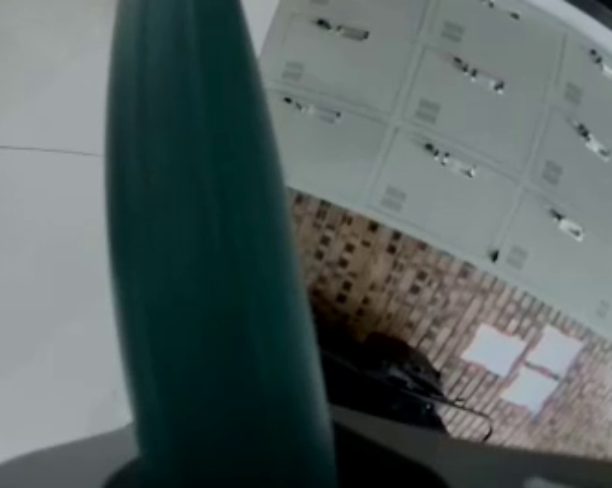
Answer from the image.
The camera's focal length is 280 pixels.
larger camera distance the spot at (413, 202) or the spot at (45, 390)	The spot at (413, 202)
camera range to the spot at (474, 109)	76.1 centimetres
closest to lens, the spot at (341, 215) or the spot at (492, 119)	The spot at (492, 119)
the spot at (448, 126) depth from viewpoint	78.2 centimetres
